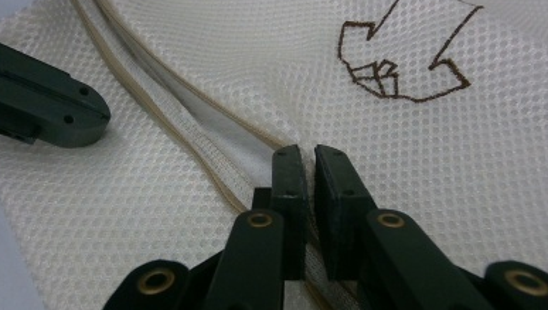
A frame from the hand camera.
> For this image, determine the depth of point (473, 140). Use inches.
Around 4.6 inches.
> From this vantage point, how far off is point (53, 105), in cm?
10.7 centimeters from the camera.
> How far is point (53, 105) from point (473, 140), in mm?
Roughly 154 millimeters.
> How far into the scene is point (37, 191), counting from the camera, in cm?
Estimated at 11.0 centimeters.
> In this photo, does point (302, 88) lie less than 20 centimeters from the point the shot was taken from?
yes
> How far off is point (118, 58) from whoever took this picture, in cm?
13.2 centimeters, roughly.
